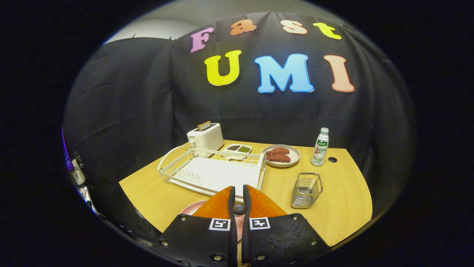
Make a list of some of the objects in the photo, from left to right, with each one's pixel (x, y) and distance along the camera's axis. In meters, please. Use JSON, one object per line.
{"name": "white dish rack", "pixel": [207, 172], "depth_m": 0.502}
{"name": "white toaster", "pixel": [211, 138], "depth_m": 0.670}
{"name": "yellow foam letter", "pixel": [214, 77], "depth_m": 0.780}
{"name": "white plate", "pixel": [294, 155], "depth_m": 0.577}
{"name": "blue foam letter", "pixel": [295, 66], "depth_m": 0.550}
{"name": "metal wire basket", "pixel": [308, 187], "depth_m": 0.332}
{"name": "white bottle", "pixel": [321, 145], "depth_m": 0.429}

